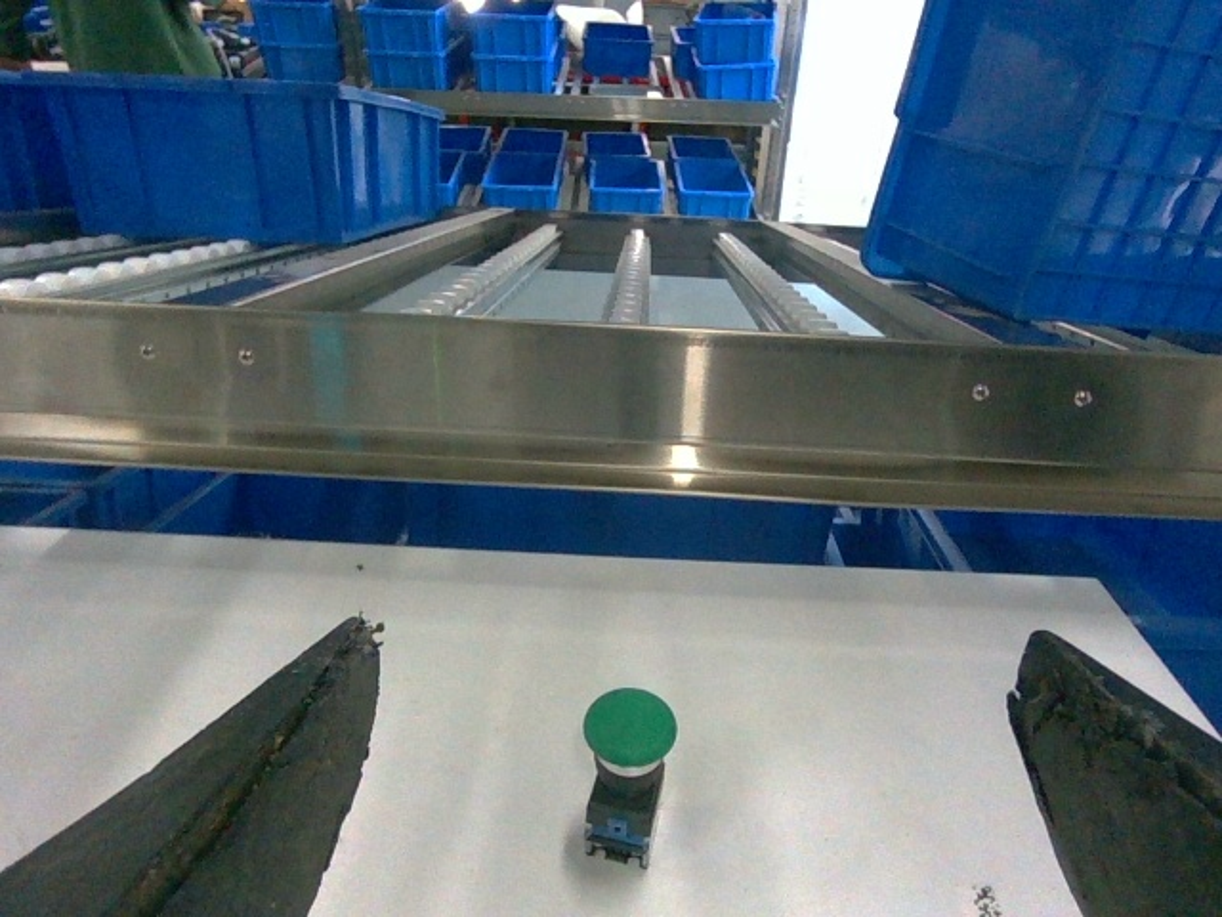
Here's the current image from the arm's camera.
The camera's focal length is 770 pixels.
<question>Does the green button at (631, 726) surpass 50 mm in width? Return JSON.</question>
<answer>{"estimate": false}</answer>
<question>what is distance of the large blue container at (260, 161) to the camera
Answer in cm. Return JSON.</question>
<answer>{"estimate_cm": 86.6}</answer>
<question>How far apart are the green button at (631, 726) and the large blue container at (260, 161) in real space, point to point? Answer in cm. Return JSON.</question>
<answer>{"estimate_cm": 83.3}</answer>
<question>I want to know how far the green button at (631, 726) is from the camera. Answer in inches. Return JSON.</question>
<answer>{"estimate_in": 12.1}</answer>
